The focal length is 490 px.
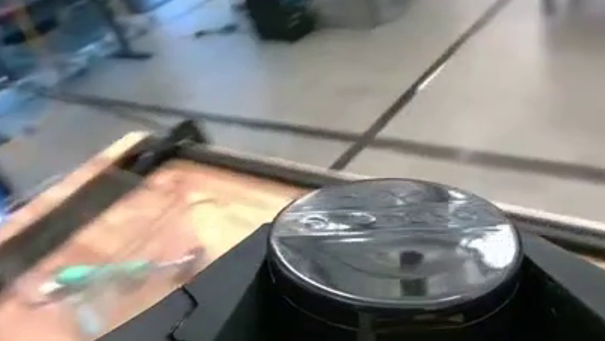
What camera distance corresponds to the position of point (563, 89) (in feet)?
7.026

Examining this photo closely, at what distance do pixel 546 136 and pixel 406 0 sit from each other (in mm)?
2161

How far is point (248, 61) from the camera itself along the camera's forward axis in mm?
3746

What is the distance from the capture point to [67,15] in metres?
4.679

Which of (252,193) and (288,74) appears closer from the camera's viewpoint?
(252,193)

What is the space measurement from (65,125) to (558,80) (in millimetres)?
3369

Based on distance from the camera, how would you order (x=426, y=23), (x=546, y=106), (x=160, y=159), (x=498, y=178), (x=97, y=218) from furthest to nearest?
(x=426, y=23), (x=546, y=106), (x=498, y=178), (x=160, y=159), (x=97, y=218)

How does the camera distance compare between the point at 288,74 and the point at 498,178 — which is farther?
the point at 288,74

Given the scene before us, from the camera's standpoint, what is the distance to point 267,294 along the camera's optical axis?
8.5 cm

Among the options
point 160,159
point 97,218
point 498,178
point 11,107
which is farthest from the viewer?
point 11,107

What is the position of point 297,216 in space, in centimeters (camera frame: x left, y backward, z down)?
(0.1, -9.3, 0.9)

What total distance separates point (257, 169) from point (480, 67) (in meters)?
2.210

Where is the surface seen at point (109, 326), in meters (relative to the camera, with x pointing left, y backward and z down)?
(0.197, -0.527, 0.161)

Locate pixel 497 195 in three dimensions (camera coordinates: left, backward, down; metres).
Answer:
(-0.711, -1.736, 0.090)

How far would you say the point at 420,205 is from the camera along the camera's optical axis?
0.308ft

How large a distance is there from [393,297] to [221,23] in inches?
192.40

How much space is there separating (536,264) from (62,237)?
0.725 meters

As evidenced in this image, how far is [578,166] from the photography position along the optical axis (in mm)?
1719

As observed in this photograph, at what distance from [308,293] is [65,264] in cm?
65.5

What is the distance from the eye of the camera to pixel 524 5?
298.5 centimetres

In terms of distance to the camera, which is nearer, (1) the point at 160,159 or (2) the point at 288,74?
(1) the point at 160,159

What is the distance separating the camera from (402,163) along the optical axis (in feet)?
6.793

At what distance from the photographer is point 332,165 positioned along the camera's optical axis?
7.333ft
